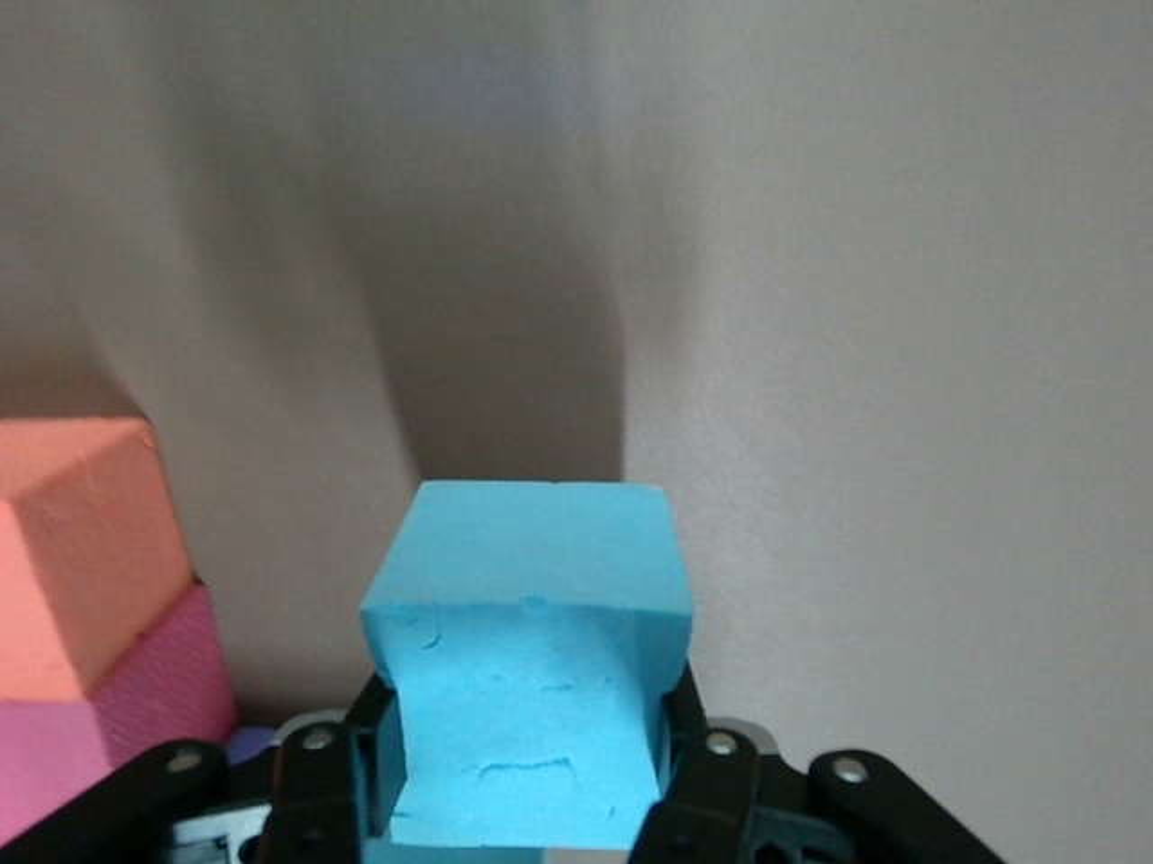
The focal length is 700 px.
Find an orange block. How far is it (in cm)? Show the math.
Position in the image: (94, 557)
Edge pixels: (96, 420), (96, 683)
Size in pixels = 683 - 420 = 263 px
Actual size ≈ 7.9 cm
Depth = focal length · actual size / size in pixels = 700 · 7.9 / 263 = 21.0 cm
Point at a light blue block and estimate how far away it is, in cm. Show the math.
Position in the image: (526, 611)
Edge pixels: (374, 662), (682, 667)
Size in pixels = √((682 - 374)² + (667 - 662)²) = 308 px
Actual size ≈ 5.9 cm
Depth = focal length · actual size / size in pixels = 700 · 5.9 / 308 = 13.4 cm
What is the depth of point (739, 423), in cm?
21.9
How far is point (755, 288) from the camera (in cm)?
20.4
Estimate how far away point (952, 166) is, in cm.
19.1
